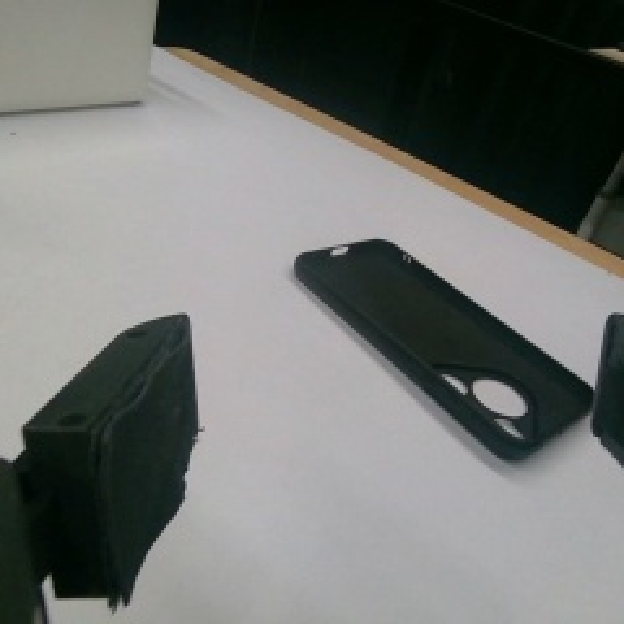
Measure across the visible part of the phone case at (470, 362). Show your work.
Actual size ≈ 16.6 cm
Endpoints: (326, 247), (558, 432)
Size in the image = √((558 - 326)² + (432 - 247)²) = 297 px
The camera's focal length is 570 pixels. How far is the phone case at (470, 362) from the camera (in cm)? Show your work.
Distance = focal length × actual size / size in the image = 570 × 16.6 / 297 = 31.9 cm
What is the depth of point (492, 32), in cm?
110.9
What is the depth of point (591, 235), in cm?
169.8
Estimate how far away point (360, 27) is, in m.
1.549
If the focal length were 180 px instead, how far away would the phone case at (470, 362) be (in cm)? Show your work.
Distance = focal length × actual size / size in the image = 180 × 16.6 / 297 = 10.1 cm
